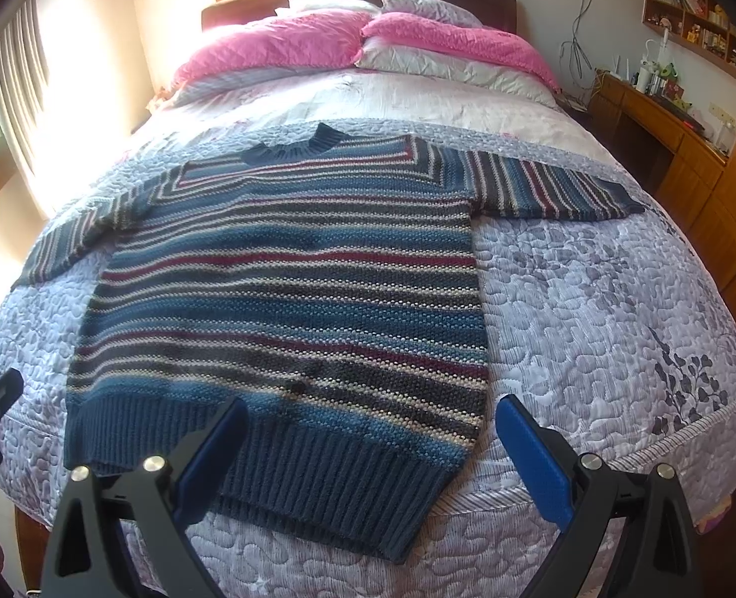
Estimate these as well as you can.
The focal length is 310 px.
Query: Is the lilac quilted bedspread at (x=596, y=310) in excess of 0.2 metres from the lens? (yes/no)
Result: Yes.
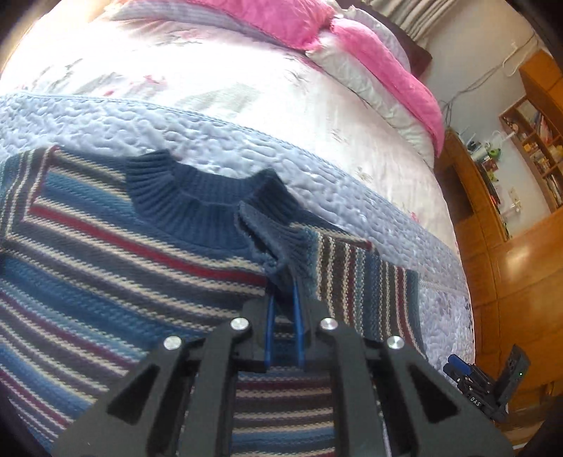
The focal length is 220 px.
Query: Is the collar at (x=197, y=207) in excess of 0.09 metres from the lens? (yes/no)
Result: Yes.
